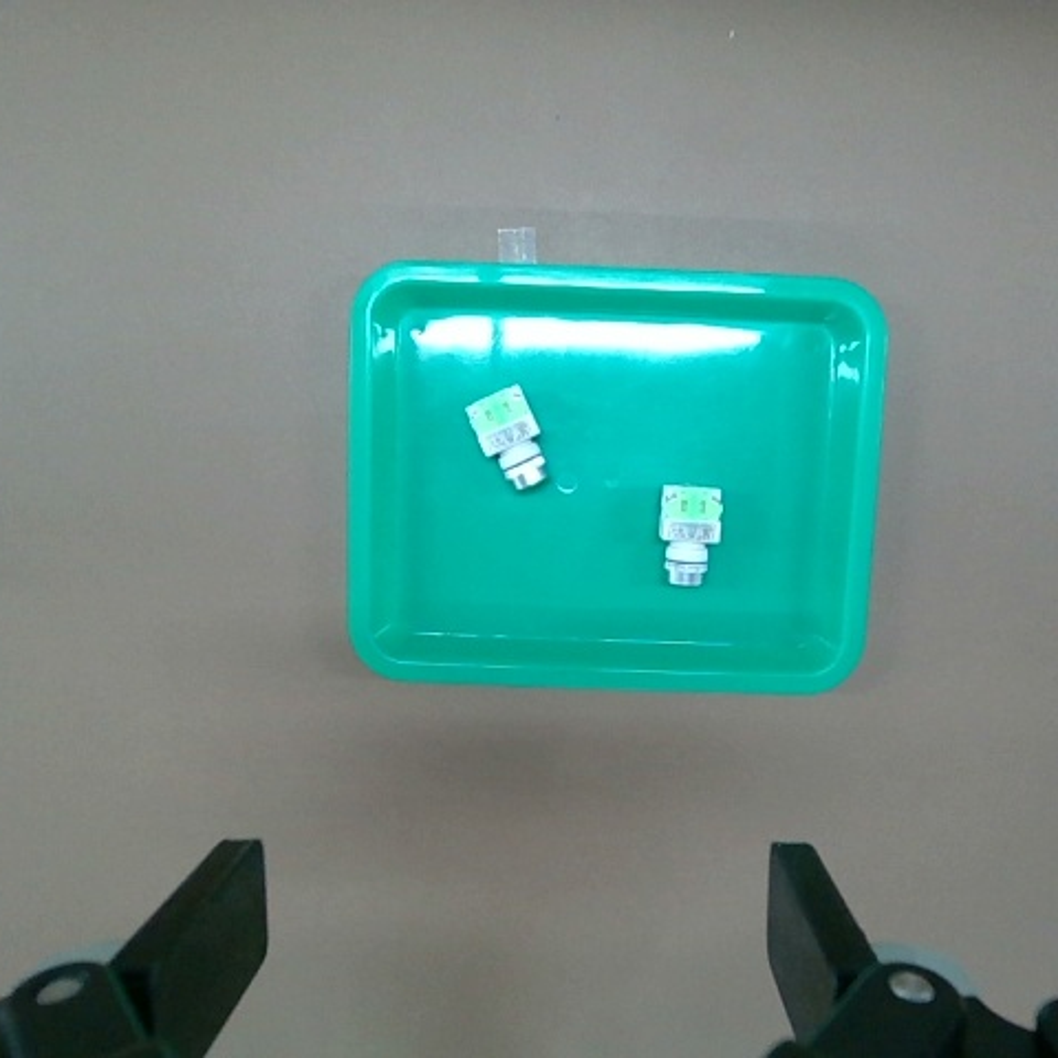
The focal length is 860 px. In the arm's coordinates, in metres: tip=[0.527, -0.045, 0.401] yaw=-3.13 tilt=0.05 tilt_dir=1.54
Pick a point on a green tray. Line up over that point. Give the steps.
Green tray: pixel (739, 384)
Going straight down, the gripper lands at: (559, 545)
Error right in the picture ≈ 0.119 m
Error up in the picture ≈ 0.103 m
Picture right, in the arm's axes = (cos(yaw), sin(yaw)) = (cos(-3.13), sin(-3.13)) = (-1.000, -0.012)
Picture up, in the arm's axes = (-sin(yaw), cos(yaw)) = (0.012, -1.000)
Move = error right × picture right + error up × picture up = 0.119 × (-1.000, -0.012) + 0.103 × (0.012, -1.000) = (-0.118, -0.104) m
Goal = tip + move = (0.527, -0.045) + (-0.118, -0.104) = (0.409, -0.149) m
Length of the move = √((-0.118)² + (-0.104)²) = 0.157 m
Lined up before moving (within 0.02 m)? 0.157 ≥ 0.02, so no
